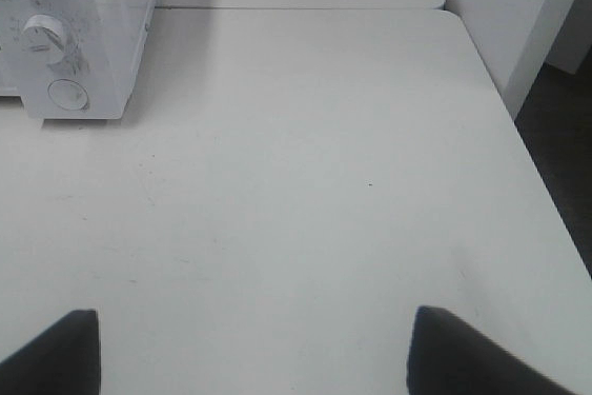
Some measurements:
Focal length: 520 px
(1) How wide must the gripper open to fit around the round control seen at <67, 93>?
Solution: 3.6 cm.
(2) In the actual world, the microwave seen at <56, 42> is how far from the round control seen at <67, 93>?
Solution: 6.7 cm.
